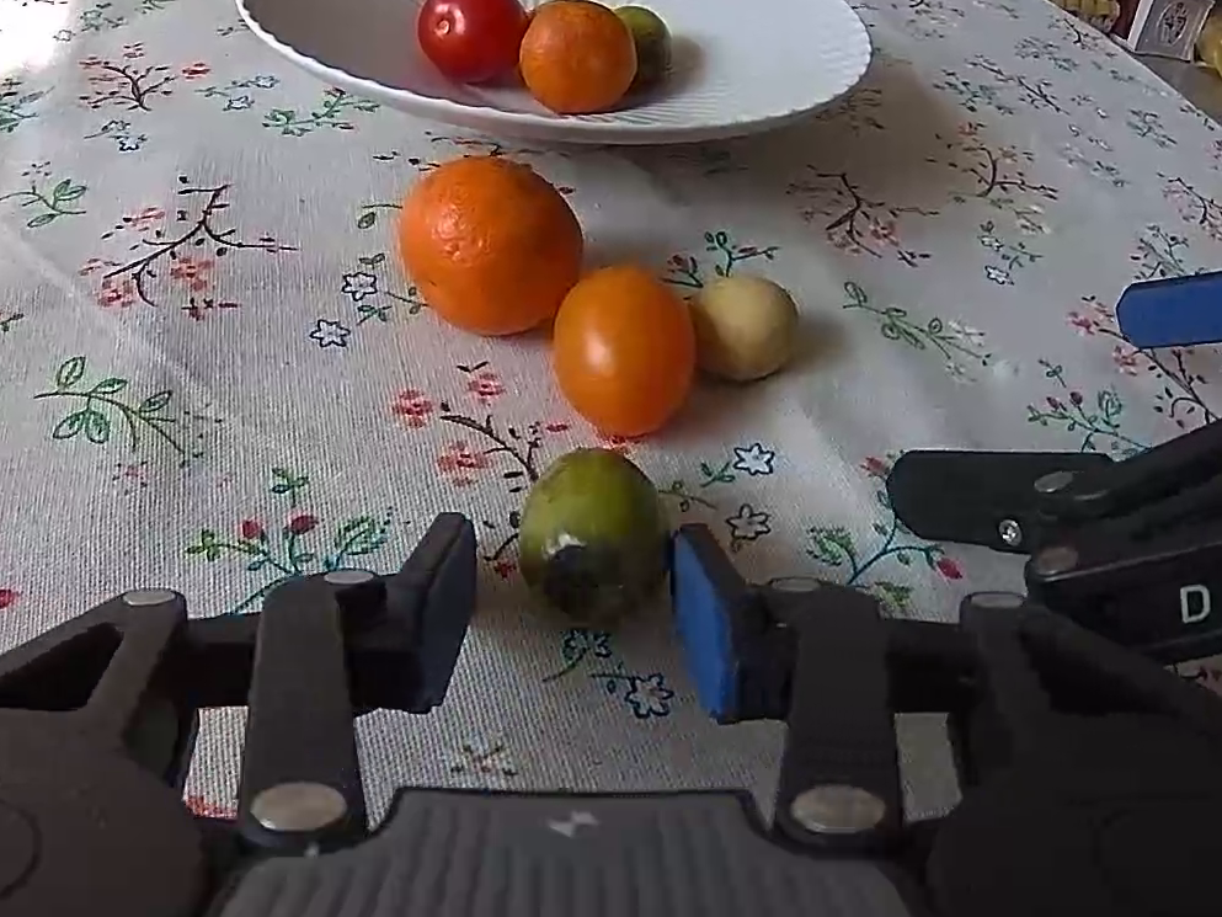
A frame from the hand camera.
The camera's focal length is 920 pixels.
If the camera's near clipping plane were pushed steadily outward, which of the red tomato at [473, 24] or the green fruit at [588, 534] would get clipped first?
the green fruit
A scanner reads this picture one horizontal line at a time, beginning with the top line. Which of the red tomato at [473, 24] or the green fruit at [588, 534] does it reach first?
the red tomato
